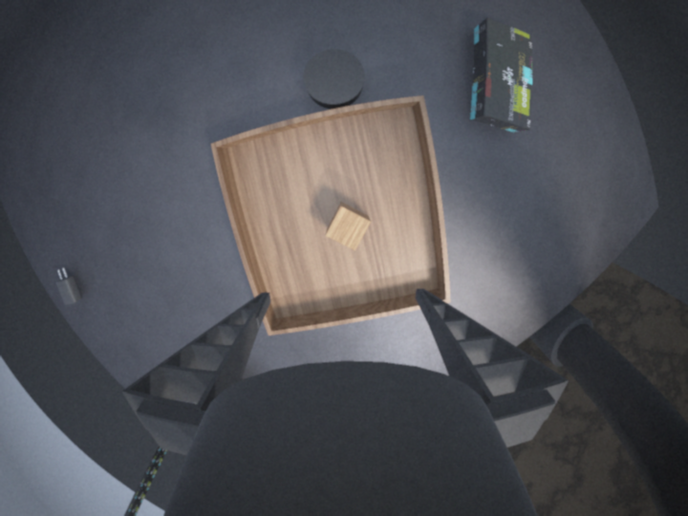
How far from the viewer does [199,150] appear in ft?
0.84

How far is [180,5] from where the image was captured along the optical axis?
196mm

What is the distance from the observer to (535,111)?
24.0 centimetres

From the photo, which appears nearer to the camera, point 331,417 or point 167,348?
point 331,417

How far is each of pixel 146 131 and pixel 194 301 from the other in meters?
0.21

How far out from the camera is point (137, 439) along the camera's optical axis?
62.34 inches

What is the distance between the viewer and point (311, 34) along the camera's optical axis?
221 millimetres

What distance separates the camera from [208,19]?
20.7cm

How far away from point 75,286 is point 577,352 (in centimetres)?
74.3

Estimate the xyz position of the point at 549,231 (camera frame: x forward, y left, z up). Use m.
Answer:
(0.285, -0.253, 0.032)

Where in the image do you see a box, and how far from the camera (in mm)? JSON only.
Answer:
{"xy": [502, 76], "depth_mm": 203}

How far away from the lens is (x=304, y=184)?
26.9cm

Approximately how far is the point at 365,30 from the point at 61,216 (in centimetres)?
48.0

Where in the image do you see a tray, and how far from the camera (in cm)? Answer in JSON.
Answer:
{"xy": [304, 196], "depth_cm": 27.2}

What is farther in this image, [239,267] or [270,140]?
[239,267]

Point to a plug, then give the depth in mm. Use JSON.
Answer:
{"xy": [68, 289], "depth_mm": 289}

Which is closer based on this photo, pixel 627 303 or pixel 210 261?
pixel 210 261

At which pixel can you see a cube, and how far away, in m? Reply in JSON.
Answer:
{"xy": [348, 225], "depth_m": 0.251}

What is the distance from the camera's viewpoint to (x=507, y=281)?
0.31 metres

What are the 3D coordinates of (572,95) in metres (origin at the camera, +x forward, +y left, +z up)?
(0.228, -0.282, 0.200)

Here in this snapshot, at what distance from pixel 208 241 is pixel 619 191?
21.75 inches
